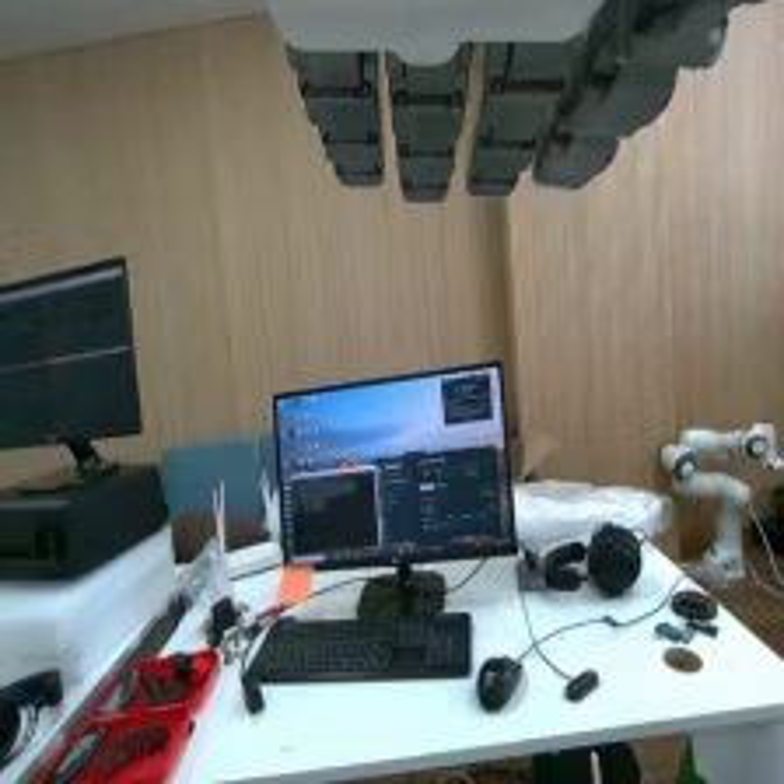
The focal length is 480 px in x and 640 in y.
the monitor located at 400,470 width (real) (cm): 52.6
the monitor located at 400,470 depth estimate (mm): 1096
